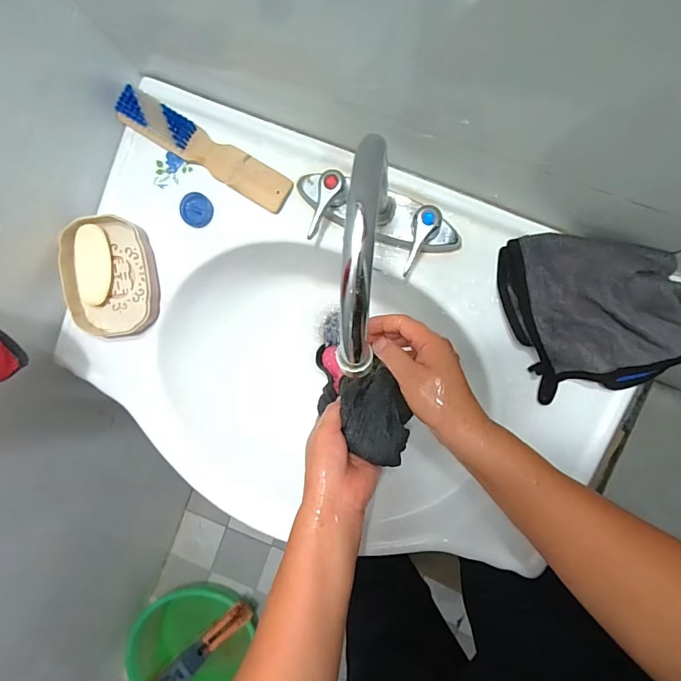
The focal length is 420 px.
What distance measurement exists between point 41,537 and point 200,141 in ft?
3.10

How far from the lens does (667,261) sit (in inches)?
15.03

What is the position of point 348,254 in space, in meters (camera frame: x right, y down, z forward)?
(0.004, -0.047, 0.225)

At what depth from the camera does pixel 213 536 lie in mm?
1290

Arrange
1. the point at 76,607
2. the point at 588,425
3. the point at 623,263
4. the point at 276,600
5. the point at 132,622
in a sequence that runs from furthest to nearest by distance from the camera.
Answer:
the point at 132,622, the point at 76,607, the point at 588,425, the point at 623,263, the point at 276,600

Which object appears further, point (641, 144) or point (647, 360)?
point (641, 144)

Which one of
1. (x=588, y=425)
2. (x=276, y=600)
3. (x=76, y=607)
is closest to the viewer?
(x=276, y=600)

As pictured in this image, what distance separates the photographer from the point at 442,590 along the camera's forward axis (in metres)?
1.23

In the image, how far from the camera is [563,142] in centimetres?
53.7

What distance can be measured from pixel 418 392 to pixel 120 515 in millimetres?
1096

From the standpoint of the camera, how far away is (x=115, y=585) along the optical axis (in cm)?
114.0

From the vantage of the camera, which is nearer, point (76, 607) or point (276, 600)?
point (276, 600)

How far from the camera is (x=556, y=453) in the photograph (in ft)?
1.41

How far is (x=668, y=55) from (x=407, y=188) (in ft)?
0.98

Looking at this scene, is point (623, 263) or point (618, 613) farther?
point (623, 263)

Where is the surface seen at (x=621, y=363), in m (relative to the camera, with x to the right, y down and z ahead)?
(0.275, 0.023, 0.407)

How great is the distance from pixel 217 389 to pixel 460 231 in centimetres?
35.3

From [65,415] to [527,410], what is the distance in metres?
0.61

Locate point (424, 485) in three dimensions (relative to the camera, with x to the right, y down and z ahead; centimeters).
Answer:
(9.7, 16.7, 48.0)

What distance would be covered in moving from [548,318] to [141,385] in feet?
1.51

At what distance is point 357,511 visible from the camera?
14.31 inches

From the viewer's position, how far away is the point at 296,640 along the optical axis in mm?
311

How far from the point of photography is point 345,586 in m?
0.34
